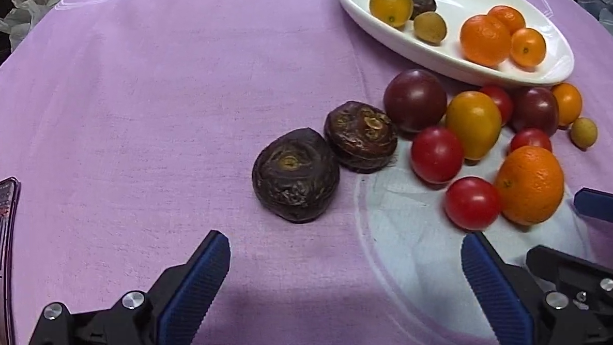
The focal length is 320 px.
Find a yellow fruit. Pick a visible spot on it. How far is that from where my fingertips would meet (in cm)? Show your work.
Where the fingertips would meet: at (344, 233), depth ≈ 13.1 cm
Yellow fruit: at (474, 123), depth ≈ 17.3 cm
Forward = object depth − fingertip depth = 17.3 − 13.1 = 4.2 cm
Right of the fingertips ≈ 7.5 cm
Down from the fingertips ≈ -5.1 cm
Distance = √(forward² + right² + down²) = √(4.2² + 7.5² + (-5.1)²) = 10.0 cm
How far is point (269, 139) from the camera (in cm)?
18.4
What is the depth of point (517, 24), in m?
0.264
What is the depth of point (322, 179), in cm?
14.9
